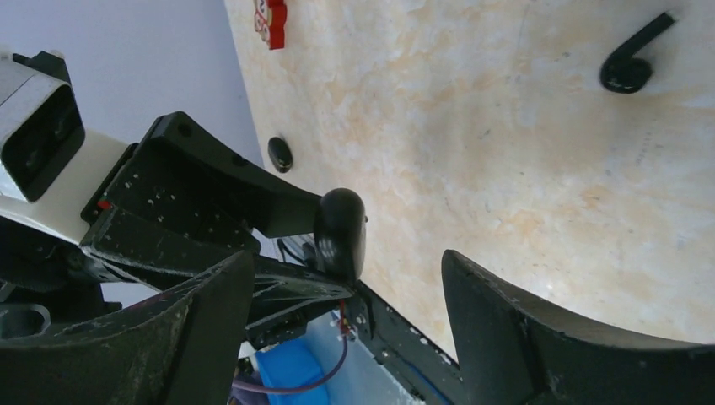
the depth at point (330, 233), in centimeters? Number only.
17.3
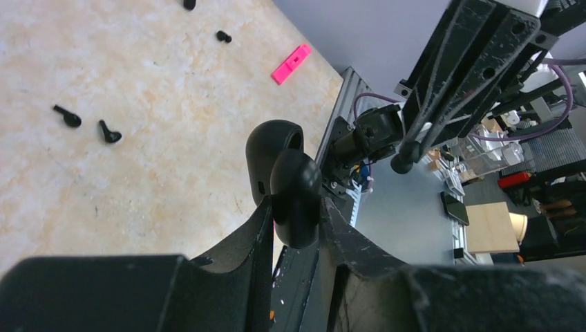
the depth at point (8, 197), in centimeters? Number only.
26.9
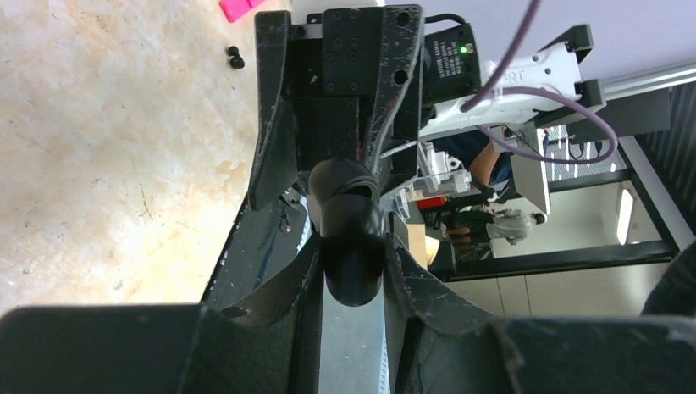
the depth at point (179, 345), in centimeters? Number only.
3.2
